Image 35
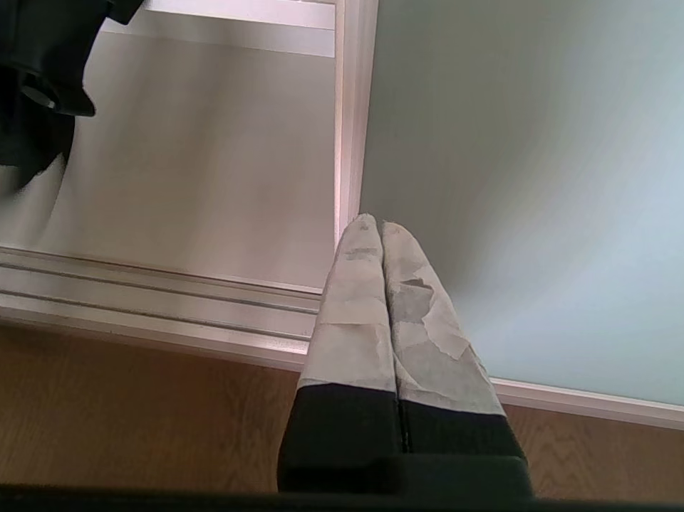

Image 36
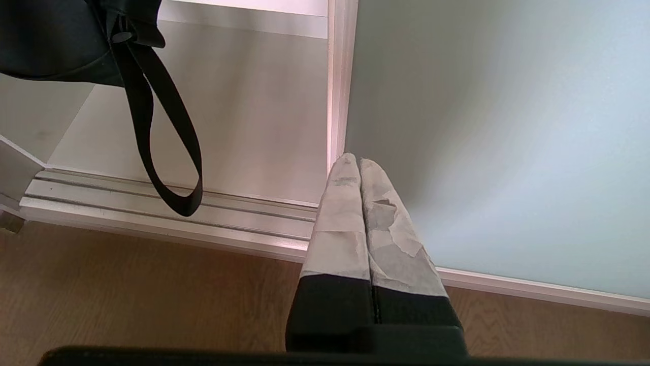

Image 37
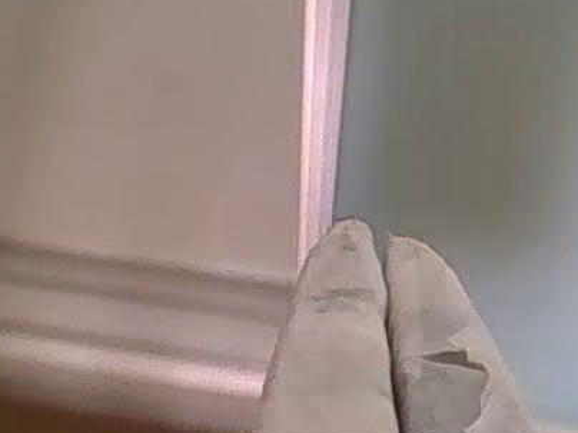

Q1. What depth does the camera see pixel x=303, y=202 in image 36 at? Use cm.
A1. 59.3

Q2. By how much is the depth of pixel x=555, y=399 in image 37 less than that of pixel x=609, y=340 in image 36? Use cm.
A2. 8.9

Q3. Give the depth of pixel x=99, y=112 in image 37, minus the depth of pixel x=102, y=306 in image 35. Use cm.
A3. 10.9

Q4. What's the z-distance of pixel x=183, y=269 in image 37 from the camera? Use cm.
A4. 62.6

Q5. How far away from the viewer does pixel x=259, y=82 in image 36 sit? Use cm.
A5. 69.9

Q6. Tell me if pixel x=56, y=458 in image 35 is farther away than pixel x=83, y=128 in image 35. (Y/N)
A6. N

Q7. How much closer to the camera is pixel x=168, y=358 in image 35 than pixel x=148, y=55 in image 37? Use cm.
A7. 10.2

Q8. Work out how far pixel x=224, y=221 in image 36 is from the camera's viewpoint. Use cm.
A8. 57.8

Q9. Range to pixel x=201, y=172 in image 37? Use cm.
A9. 66.1

